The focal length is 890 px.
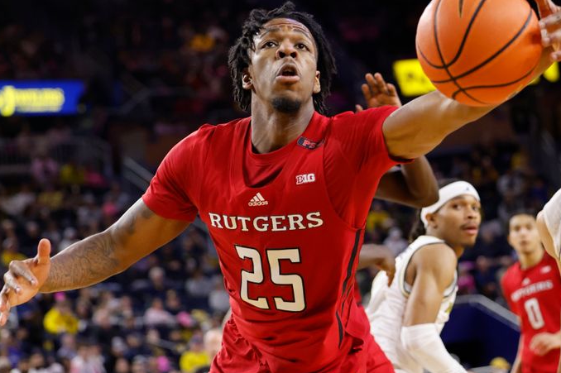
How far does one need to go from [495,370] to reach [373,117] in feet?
32.6

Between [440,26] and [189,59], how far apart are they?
17.1 metres

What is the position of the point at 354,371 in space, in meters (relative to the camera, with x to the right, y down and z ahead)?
(0.32, 0.79, 3.80)

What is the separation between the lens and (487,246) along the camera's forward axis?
15878 mm

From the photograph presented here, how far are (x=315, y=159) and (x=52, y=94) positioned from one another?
15.4 m

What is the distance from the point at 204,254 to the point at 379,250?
10757mm

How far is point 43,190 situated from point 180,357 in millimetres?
5619

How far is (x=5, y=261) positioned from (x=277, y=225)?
10.9m

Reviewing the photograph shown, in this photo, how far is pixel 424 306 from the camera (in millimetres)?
5180

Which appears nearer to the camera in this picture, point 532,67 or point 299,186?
point 532,67

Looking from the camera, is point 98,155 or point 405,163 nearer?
point 405,163

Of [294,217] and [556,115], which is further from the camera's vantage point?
[556,115]

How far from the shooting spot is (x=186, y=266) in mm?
14913

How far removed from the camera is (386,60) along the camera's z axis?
20472 mm

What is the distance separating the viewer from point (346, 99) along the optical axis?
65.5 feet

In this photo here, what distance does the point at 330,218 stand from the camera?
3532mm

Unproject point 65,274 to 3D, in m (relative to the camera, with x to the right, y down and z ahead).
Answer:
(-0.99, 0.41, 4.12)

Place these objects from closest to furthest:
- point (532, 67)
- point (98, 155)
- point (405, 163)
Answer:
point (532, 67) → point (405, 163) → point (98, 155)

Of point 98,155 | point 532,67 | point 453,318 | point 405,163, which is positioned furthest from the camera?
point 98,155

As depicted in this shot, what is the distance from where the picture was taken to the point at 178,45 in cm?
2049

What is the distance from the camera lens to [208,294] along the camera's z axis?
47.0ft

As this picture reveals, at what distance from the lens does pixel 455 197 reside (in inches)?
228

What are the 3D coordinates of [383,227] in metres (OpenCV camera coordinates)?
(1.92, 0.76, 16.58)
